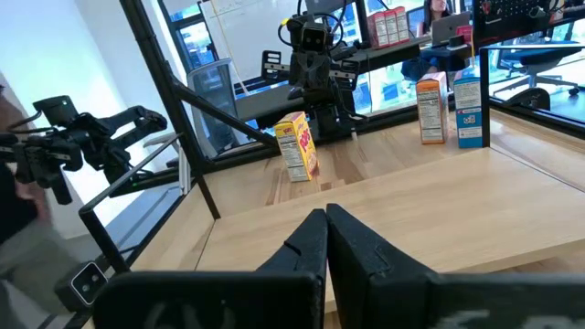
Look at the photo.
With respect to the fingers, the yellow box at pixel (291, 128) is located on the left.
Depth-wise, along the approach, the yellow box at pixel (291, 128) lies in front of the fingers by 44.1 cm.
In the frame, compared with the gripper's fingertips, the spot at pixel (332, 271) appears lower.
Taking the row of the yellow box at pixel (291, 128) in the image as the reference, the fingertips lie below it.
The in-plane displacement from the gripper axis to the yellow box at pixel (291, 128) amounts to 2.5 cm to the left and 7.4 cm down.
